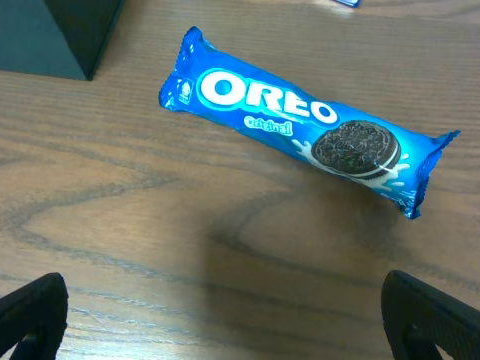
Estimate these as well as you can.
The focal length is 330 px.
If only the blue Oreo pack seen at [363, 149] can be moved, which way, right or left, should it go in the camera image to line up with the gripper? Answer in JSON. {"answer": "left"}
Coming at the blue Oreo pack from the side nearest the gripper: is that from the right or left in the image? Answer in JSON. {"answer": "left"}
